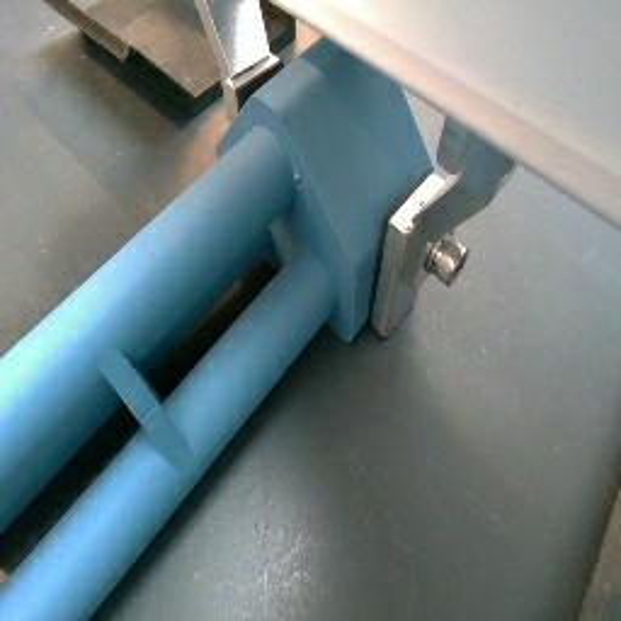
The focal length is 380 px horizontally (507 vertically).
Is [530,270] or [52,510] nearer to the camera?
[52,510]

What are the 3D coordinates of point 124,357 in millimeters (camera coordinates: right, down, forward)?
(-40, 8, 84)

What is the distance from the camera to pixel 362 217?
0.384 feet

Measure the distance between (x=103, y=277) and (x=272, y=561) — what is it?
0.231 feet

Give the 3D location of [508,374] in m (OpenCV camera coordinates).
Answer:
(0.068, 0.016, 0.125)

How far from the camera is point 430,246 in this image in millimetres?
115

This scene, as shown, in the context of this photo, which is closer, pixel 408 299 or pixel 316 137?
pixel 316 137

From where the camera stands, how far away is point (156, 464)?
9.4 cm

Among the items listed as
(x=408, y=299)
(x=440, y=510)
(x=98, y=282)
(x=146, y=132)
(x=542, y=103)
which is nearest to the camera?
(x=542, y=103)

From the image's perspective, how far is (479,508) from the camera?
107 millimetres

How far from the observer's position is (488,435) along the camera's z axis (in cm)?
11.6

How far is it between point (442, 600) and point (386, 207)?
8.6 cm

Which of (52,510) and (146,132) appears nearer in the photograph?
(52,510)

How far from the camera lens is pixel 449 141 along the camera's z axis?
0.095 m

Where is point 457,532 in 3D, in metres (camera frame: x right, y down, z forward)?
(0.043, 0.046, 0.105)

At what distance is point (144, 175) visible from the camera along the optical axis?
178mm

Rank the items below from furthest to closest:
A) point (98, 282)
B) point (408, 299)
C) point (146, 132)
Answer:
point (146, 132)
point (408, 299)
point (98, 282)

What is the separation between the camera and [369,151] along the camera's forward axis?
0.392 feet

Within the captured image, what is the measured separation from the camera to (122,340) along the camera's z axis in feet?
0.276

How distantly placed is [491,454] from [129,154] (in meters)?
0.184

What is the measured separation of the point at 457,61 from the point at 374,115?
0.056 metres

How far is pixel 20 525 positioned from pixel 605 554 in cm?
15.8
